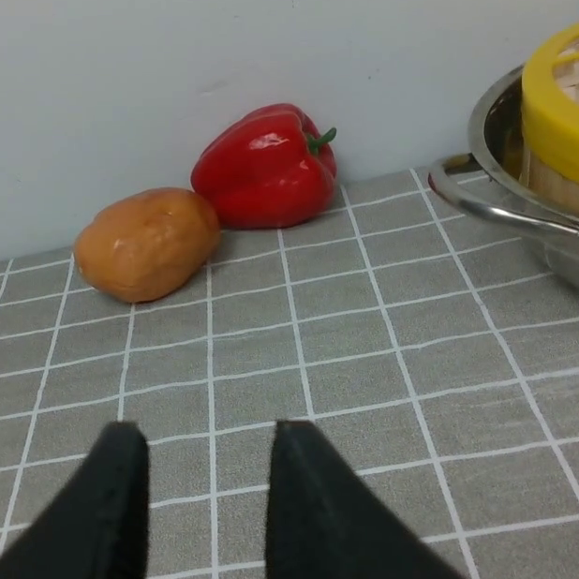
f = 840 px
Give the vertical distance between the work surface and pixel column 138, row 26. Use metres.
0.135 meters

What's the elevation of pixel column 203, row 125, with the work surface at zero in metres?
0.062 meters

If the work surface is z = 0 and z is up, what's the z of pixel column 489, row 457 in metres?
0.000 meters

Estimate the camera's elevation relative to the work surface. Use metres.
0.261 meters

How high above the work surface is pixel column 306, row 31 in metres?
0.107 meters

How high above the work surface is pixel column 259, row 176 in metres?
0.043 meters

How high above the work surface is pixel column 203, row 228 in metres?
0.034 meters

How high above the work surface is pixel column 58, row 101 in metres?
0.100 meters

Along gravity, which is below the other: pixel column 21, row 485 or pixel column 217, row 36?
pixel column 21, row 485

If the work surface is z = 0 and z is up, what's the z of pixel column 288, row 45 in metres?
0.101 meters

